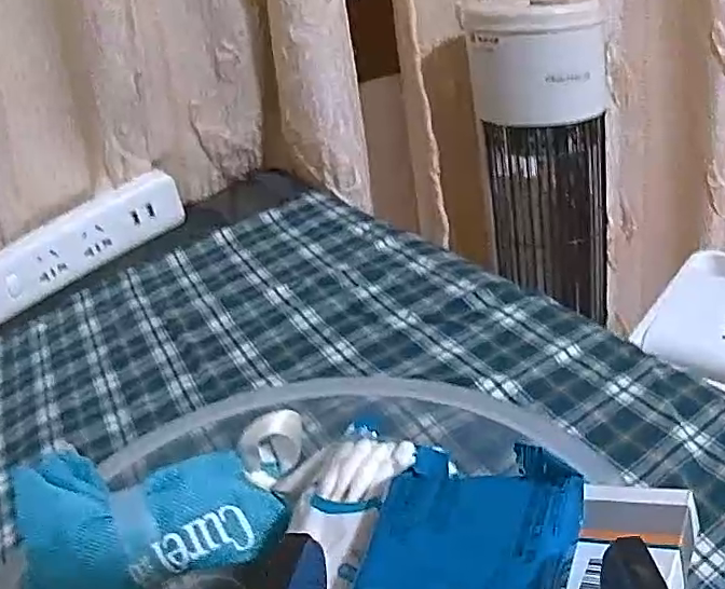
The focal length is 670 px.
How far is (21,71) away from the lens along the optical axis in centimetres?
44.4

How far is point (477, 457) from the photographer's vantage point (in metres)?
0.232

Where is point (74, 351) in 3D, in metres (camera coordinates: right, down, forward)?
(-0.184, 0.031, 0.396)

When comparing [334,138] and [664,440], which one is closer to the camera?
[664,440]

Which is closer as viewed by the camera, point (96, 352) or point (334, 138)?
point (96, 352)

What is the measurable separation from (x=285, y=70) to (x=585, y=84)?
0.241 meters

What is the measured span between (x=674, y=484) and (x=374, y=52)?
0.471 m

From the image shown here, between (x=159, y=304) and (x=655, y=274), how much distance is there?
2.202 ft

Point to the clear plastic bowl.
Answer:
(572, 450)

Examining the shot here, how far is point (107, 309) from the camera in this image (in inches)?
17.15

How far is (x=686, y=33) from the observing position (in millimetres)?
673

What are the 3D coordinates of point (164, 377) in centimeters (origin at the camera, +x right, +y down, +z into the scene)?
(-10.7, 4.2, 34.6)

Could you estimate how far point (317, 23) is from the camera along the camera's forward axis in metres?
0.478

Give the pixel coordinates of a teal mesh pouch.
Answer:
(103,552)

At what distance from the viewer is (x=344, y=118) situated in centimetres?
52.6

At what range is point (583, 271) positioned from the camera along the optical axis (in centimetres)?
64.2

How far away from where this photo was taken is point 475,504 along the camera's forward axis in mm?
144

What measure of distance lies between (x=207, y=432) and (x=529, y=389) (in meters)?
0.133

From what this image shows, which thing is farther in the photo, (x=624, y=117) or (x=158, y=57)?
(x=624, y=117)
